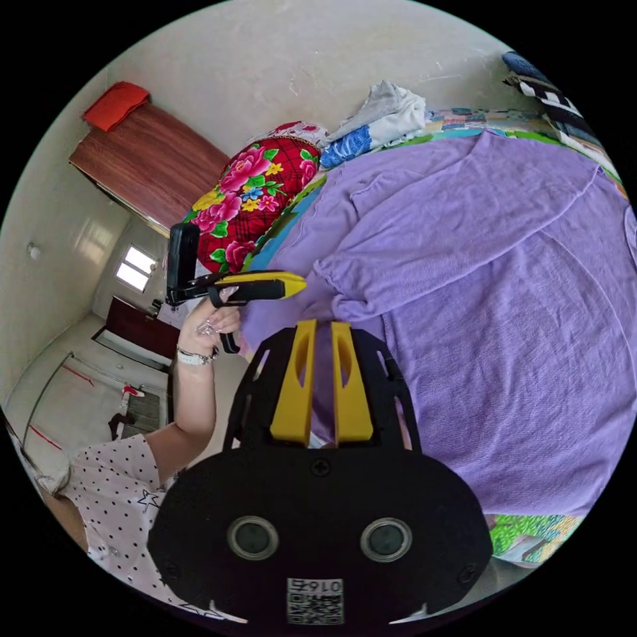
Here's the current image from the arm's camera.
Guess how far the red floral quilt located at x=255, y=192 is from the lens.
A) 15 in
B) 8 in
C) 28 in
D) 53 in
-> C)
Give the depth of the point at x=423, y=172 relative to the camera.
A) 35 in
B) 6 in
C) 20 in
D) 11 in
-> D)
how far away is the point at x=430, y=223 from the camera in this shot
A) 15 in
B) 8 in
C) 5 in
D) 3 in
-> B)
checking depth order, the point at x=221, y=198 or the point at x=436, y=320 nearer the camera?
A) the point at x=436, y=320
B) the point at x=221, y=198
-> A)
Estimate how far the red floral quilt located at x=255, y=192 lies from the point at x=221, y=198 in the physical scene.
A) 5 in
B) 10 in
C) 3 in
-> B)
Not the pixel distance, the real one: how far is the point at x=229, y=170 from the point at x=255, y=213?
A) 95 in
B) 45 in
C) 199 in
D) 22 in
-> D)
